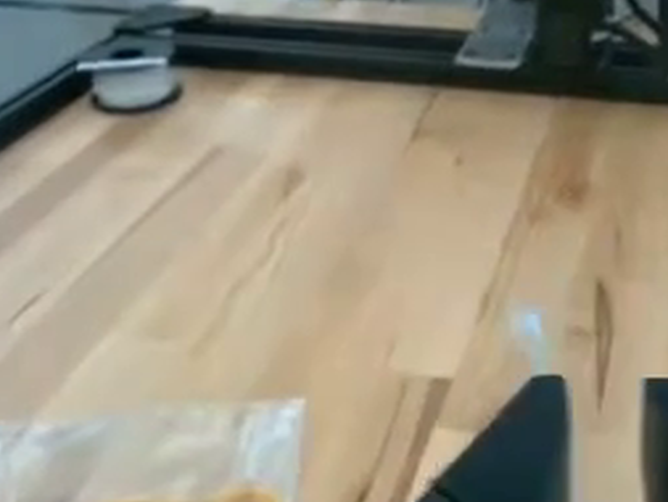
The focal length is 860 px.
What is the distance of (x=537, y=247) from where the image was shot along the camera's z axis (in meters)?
0.478

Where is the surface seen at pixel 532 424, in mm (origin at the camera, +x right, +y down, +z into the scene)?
(20, 18, 86)

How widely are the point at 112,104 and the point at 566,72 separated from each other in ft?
1.116

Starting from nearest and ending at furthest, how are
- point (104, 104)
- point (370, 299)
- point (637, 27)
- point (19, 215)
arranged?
point (370, 299) < point (19, 215) < point (637, 27) < point (104, 104)

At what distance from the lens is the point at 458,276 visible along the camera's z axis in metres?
0.465

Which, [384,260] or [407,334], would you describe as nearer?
[407,334]

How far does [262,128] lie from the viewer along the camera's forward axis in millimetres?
644

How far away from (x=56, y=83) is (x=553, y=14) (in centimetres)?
37.7

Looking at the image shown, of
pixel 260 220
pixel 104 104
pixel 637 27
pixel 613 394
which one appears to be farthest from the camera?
pixel 104 104

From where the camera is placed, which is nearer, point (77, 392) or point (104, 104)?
point (77, 392)

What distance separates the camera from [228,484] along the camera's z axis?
363mm

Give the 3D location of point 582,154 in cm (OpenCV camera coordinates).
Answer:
(16.7, -6.6, 56.1)

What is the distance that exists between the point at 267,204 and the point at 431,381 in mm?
196

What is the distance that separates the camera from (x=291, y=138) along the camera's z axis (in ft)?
2.043

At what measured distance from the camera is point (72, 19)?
10.934 feet

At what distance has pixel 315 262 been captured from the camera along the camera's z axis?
492 millimetres

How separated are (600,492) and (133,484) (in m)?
0.190

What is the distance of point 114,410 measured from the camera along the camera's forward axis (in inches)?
16.24

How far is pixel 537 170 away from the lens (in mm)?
550

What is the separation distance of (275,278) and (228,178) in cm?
12.2

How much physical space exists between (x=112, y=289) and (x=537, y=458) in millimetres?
437

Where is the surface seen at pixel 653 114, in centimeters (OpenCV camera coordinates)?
(23.4, -10.1, 59.9)

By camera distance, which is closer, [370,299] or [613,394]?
[613,394]
